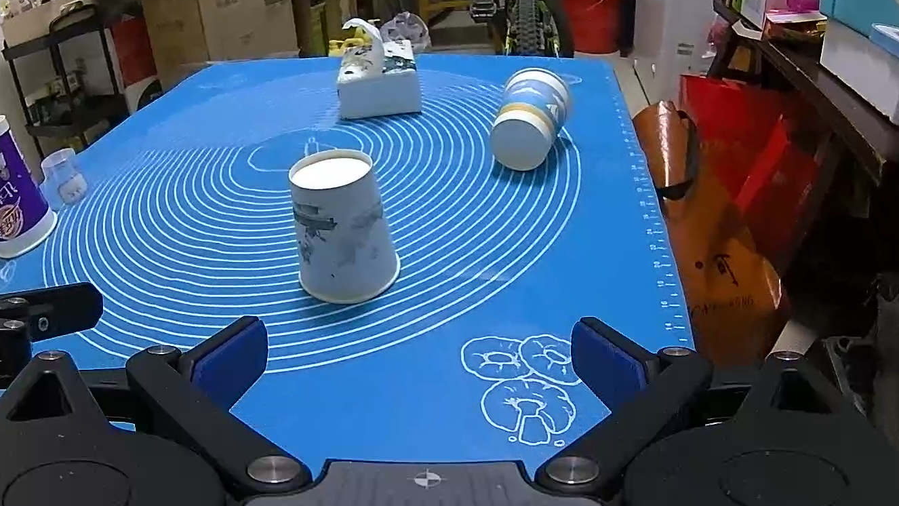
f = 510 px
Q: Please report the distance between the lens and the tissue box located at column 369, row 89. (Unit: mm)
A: 527 mm
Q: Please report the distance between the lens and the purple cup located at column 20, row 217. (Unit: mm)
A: 359 mm
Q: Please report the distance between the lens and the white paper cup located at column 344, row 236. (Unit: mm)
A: 285 mm
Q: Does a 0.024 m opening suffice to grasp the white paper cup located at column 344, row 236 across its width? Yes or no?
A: No
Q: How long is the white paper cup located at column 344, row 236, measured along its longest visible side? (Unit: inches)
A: 3.7 in
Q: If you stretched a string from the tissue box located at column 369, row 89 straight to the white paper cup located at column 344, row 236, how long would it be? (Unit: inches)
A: 11.1 in
